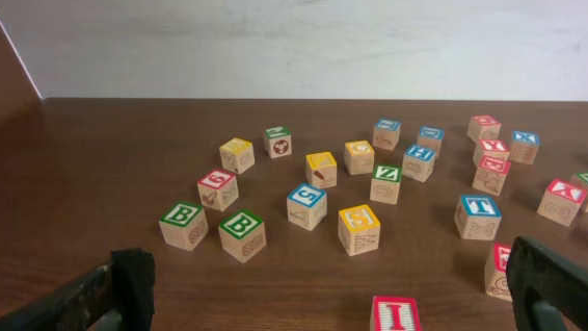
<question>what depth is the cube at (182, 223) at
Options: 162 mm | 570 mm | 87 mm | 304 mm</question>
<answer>304 mm</answer>
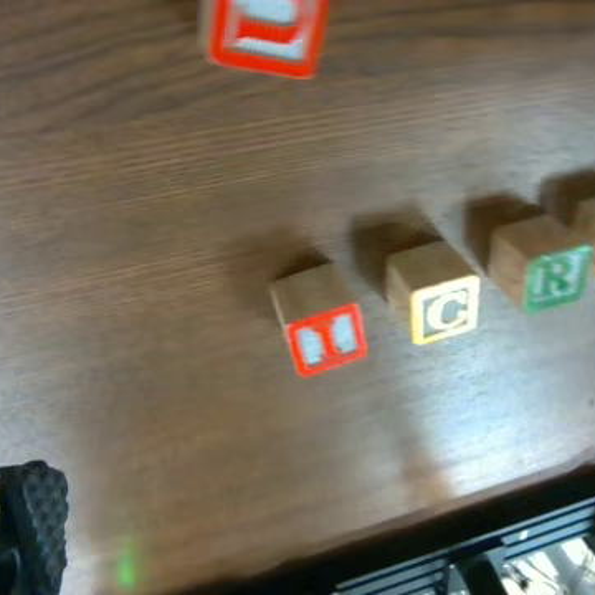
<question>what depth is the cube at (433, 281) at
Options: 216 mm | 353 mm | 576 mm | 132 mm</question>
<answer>216 mm</answer>
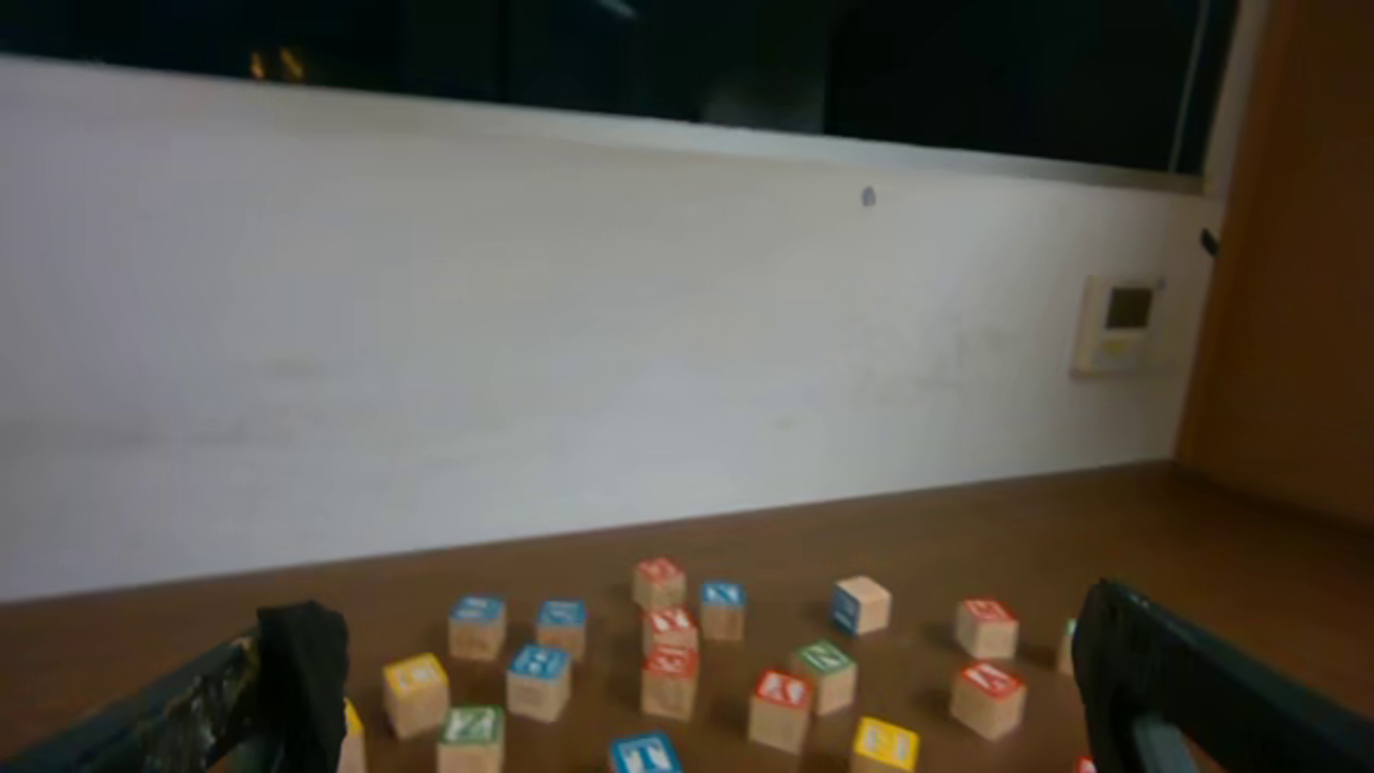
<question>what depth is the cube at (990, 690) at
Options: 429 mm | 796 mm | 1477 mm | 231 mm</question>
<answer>429 mm</answer>
